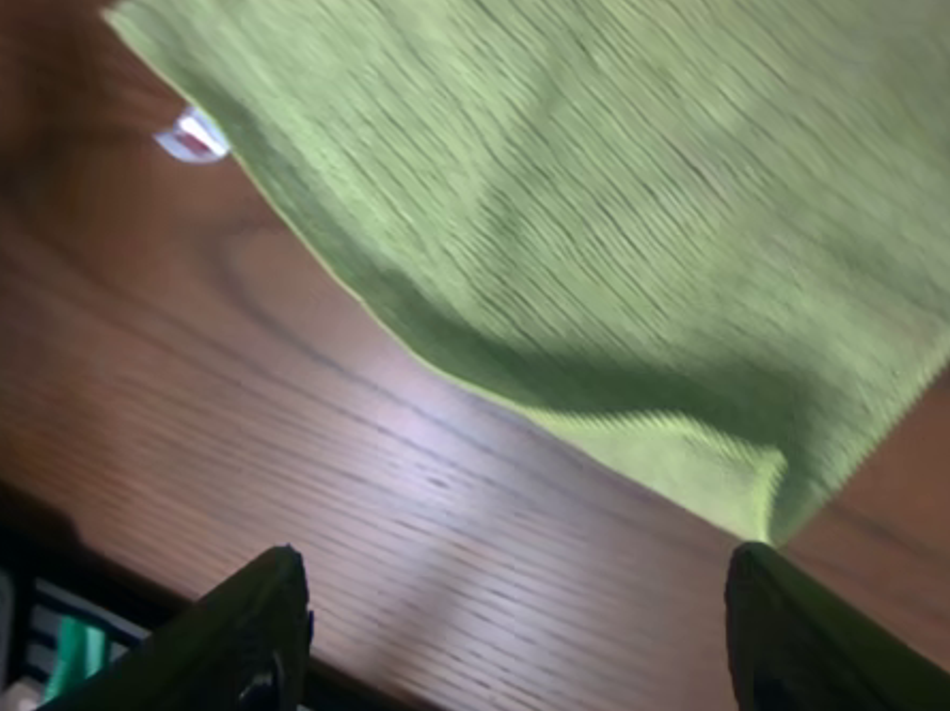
how should the end effector move to reach the cloth near (677,184), relative to itself
Right 5.6 cm / up 2.3 cm / forward 16.2 cm.
